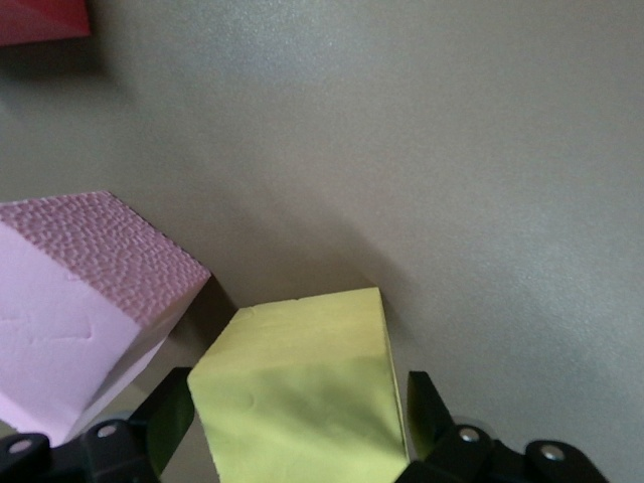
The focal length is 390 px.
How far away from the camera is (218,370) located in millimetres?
122

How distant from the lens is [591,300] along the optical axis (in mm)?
163

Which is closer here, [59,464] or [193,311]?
[59,464]

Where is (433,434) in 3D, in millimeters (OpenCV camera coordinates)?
(33, 57, 117)

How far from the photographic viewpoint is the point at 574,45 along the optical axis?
143 millimetres

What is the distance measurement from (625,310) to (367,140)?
0.424 ft

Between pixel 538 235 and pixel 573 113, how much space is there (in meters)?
0.05

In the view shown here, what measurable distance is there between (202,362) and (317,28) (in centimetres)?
13.0

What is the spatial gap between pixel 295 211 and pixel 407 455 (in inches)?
3.94

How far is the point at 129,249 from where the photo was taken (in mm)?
148

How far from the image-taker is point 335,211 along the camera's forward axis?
6.51 inches

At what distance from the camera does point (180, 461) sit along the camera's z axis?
0.20 m

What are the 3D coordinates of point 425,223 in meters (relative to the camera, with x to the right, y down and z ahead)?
(0.042, -0.009, 0.163)

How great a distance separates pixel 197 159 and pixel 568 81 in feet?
0.49

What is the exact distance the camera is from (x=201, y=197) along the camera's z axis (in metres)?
0.17

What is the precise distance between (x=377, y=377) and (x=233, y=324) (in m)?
0.07

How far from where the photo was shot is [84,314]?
120 millimetres

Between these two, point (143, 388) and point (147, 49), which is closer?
point (147, 49)

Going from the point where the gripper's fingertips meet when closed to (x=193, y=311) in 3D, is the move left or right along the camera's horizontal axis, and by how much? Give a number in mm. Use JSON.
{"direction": "left", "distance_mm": 51}

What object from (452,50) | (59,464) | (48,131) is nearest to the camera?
(59,464)

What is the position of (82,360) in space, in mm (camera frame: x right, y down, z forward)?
(-77, 37, 123)

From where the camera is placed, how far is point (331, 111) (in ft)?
0.51

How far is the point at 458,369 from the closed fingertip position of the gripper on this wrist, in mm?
72

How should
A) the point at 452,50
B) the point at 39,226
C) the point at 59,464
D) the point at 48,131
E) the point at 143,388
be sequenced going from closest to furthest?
the point at 59,464, the point at 39,226, the point at 452,50, the point at 48,131, the point at 143,388

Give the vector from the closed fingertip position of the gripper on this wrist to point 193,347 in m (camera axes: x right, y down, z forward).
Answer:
(-0.053, -0.013, 0.023)

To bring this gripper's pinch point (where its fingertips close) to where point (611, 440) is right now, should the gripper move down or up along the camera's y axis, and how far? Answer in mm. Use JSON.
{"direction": "down", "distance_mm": 26}

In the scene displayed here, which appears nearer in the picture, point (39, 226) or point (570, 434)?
point (39, 226)
